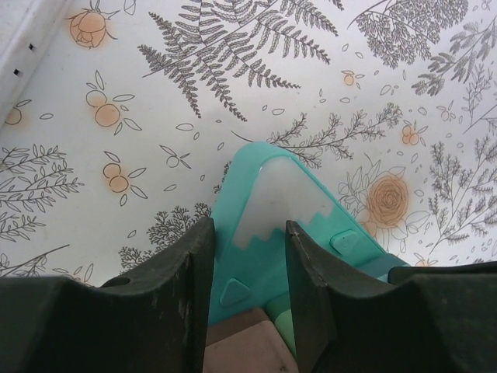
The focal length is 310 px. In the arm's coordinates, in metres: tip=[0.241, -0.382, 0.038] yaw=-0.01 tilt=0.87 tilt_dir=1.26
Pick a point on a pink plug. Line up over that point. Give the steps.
Pink plug: at (249, 342)
Spot straight below the gripper: (248, 225)
Error right in the image ≈ -0.006 m
Error up in the image ≈ -0.049 m
Image right, in the arm's axes = (cos(yaw), sin(yaw)) = (cos(-0.01), sin(-0.01)) = (1.000, -0.010)
Image up, in the arm's axes = (-sin(yaw), cos(yaw)) = (0.010, 1.000)
Move = error right × image right + error up × image up = -0.006 × (1.000, -0.010) + (-0.049) × (0.010, 1.000) = (-0.006, -0.049) m
Target = tip + move = (0.241, -0.382) + (-0.006, -0.049) = (0.235, -0.431) m
Distance to move = √((-0.006)² + (-0.049)²) = 0.049 m
Lined up already (within 0.02 m)? 0.049 ≥ 0.02, so no
